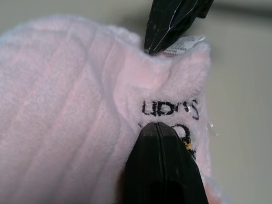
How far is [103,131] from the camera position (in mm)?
157

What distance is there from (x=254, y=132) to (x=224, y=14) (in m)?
0.199

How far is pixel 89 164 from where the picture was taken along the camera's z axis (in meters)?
0.145

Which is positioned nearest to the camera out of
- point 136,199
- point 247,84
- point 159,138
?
point 136,199

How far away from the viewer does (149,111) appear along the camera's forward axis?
6.94 inches

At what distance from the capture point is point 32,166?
0.138 m

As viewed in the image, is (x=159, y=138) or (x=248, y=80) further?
(x=248, y=80)

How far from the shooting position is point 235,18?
0.290 m

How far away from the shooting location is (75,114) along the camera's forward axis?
15.9 centimetres

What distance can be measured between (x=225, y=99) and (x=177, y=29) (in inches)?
3.06

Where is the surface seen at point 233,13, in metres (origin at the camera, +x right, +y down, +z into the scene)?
(0.139, -0.127, 0.300)

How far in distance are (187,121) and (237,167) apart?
0.171 feet

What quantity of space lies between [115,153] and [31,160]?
0.189ft

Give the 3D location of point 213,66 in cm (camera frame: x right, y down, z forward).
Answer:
(8.1, -3.7, 21.7)

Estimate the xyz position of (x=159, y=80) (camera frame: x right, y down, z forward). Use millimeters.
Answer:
(22, -20, 199)

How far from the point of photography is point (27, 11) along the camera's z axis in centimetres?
26.4

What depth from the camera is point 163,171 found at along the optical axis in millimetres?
107

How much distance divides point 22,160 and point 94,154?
48 millimetres

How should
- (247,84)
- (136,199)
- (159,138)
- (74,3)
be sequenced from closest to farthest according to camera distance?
(136,199) → (159,138) → (247,84) → (74,3)

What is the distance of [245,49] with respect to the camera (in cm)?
24.0

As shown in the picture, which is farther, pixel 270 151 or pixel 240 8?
pixel 240 8

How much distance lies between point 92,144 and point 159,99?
0.070m

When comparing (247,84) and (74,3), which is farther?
(74,3)
